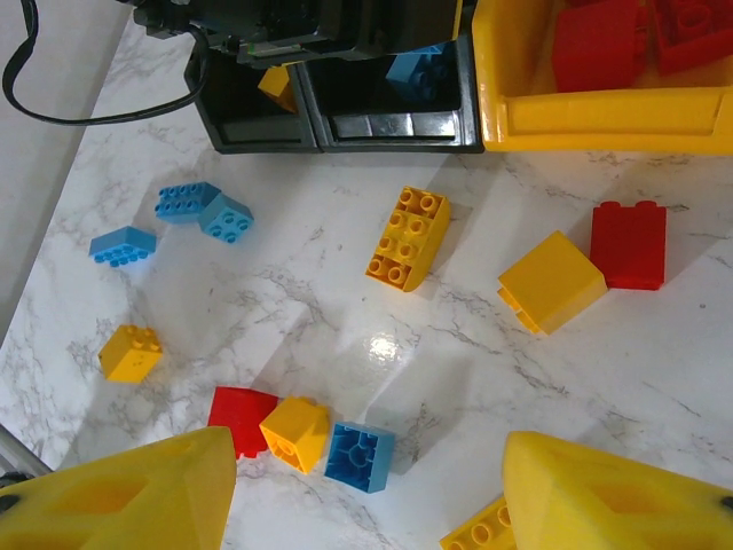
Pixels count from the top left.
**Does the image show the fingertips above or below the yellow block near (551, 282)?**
Below

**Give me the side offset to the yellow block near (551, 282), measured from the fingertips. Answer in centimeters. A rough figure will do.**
right 9

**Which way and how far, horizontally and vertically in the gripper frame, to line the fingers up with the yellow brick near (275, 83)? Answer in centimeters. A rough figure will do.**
left 8 / up 6

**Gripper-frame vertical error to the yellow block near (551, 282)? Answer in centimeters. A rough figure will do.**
down 2

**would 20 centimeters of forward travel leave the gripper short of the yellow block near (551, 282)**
Nope

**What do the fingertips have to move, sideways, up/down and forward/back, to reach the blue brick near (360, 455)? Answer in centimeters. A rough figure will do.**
left 1 / down 14 / forward 13

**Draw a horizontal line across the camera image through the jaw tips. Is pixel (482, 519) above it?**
Nope

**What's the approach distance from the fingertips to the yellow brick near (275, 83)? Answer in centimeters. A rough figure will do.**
33

